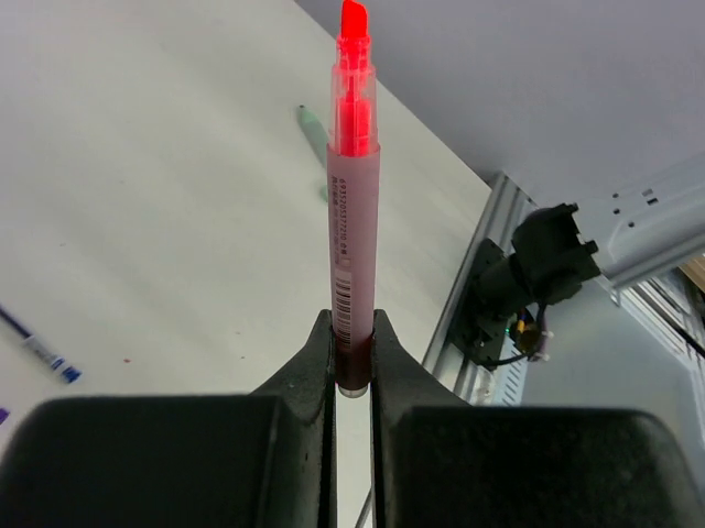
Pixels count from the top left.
Input: Which of the spot at (595, 54) and the spot at (311, 281) is at the greater distance from the camera? Use a full sentence.
Output: Of the spot at (595, 54) and the spot at (311, 281), the more distant from the viewpoint is the spot at (595, 54).
Input: Which of the spot at (410, 136) and the spot at (82, 52) is at the greater distance from the camera? Use a full sentence.
Output: Of the spot at (410, 136) and the spot at (82, 52), the more distant from the viewpoint is the spot at (410, 136).
Input: Which of the spot at (12, 316) and the spot at (418, 395) is at the greater distance from the camera? Use a full sentence.
Output: Of the spot at (12, 316) and the spot at (418, 395), the more distant from the viewpoint is the spot at (12, 316).
Input: how far away is the spot at (10, 274) from the camera in this shot
Use a full sentence.
Output: The spot at (10, 274) sits 278 millimeters from the camera.
Input: Distance between the spot at (82, 52) and the spot at (12, 316) please
Use a full sentence.
Output: In the real scene, the spot at (82, 52) and the spot at (12, 316) are separated by 265 millimeters, point to point.
Input: How far from the spot at (311, 281) is the spot at (410, 136)? Use a full sentence.
Output: A straight line from the spot at (410, 136) to the spot at (311, 281) would be 336 millimeters long.
Input: Tell me the distance between the spot at (418, 395) and the spot at (10, 274). Use a full sentence.
Output: In the real scene, the spot at (418, 395) and the spot at (10, 274) are separated by 311 millimeters, point to point.
